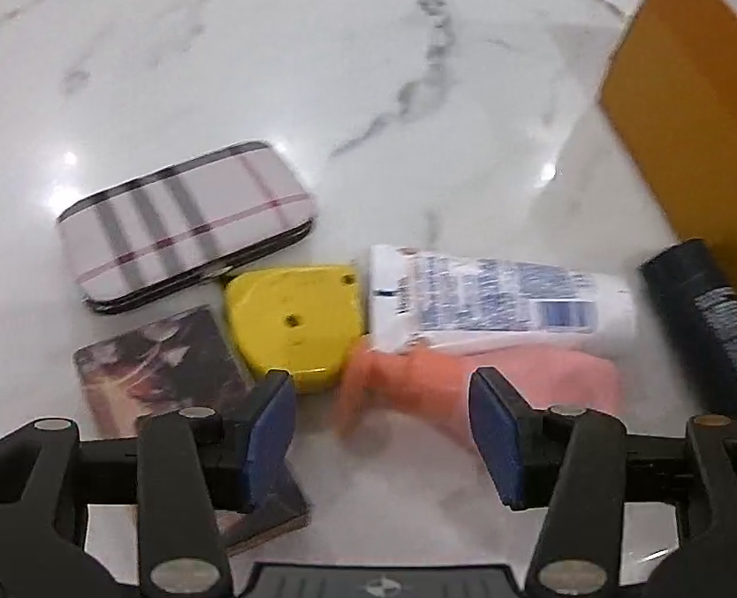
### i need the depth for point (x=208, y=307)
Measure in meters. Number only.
0.243

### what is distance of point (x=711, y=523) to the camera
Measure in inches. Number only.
2.6

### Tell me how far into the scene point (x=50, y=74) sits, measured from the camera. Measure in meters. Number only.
0.321

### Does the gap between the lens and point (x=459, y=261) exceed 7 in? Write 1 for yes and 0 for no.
1

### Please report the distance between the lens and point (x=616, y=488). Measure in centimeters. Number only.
8.1

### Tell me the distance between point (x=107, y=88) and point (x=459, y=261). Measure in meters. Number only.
0.206

